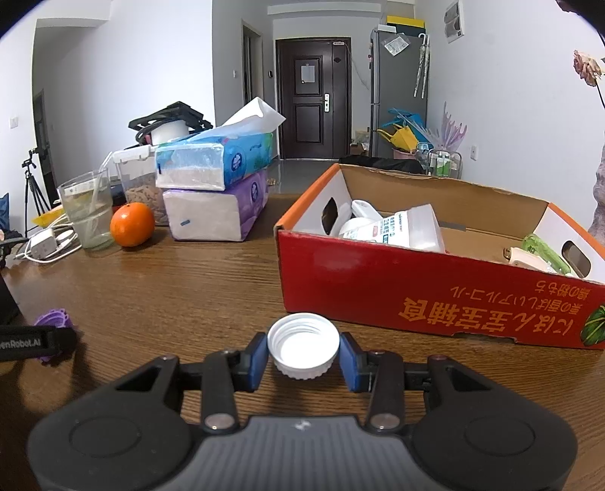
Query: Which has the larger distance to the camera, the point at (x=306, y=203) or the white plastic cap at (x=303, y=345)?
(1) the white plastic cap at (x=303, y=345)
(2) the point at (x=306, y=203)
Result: 2
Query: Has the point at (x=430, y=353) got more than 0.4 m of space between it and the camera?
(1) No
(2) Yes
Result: 1
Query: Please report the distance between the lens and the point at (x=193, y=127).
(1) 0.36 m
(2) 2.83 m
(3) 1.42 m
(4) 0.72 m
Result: 1
